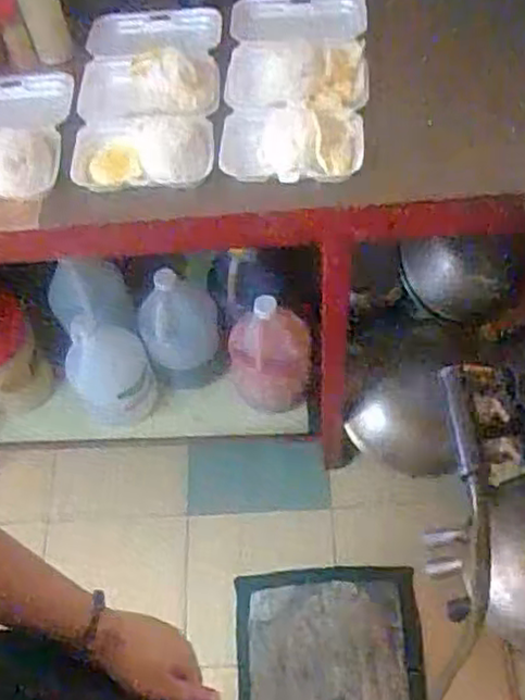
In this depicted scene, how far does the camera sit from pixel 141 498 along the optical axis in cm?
161.9

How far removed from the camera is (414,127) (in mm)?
1414

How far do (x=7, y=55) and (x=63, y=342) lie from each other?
0.563 m

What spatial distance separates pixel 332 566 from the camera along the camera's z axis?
154.9 centimetres

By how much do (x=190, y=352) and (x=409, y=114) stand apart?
2.015ft

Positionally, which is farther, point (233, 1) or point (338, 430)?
point (338, 430)

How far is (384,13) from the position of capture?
1.278 meters

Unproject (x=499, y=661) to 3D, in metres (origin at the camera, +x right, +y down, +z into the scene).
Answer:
(0.416, 0.547, 1.302)

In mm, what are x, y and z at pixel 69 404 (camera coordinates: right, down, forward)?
(-391, 112, 1512)

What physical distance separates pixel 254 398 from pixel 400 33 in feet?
2.382

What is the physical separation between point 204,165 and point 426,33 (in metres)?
0.590

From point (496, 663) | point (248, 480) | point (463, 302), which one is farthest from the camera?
point (248, 480)

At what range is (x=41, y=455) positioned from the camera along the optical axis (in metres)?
1.595

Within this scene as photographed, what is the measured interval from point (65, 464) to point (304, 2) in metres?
1.028

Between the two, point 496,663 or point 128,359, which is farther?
point 128,359

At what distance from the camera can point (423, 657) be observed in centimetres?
136.5

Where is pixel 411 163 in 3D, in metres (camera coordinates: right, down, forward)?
(0.290, -0.362, 1.463)

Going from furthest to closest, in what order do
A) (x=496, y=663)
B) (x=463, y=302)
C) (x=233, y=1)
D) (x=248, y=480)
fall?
(x=248, y=480)
(x=463, y=302)
(x=496, y=663)
(x=233, y=1)

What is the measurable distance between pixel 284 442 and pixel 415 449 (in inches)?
10.66

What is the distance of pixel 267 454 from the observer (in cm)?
157.5

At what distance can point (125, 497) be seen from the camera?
5.305 ft

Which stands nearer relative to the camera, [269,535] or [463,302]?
[463,302]

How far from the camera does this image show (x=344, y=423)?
151.6 cm
